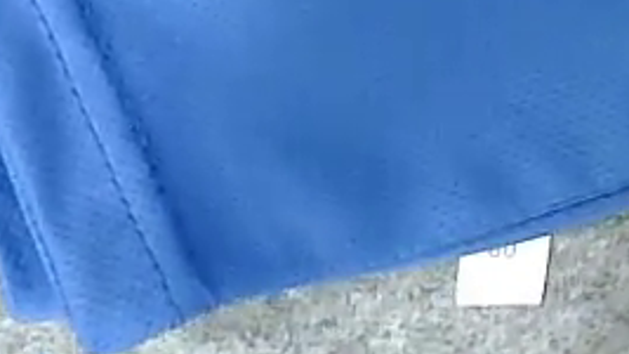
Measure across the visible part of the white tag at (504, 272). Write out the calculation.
Real size ≈ 1.4 cm
Edges: (459, 275), (548, 271)
Size in pixels = √((548 − 459)² + (275 − 271)²) = 89 px
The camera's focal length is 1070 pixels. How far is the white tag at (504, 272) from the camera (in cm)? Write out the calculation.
Distance = focal length × real size ÷ size in pixels = 1070 × 1.4 ÷ 89 = 16.8 cm
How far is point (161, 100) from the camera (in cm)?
16.2
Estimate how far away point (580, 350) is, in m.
0.177
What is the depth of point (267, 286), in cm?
17.1
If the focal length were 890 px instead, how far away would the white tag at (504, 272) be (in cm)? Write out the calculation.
Distance = focal length × real size ÷ size in pixels = 890 × 1.4 ÷ 89 = 14.0 cm
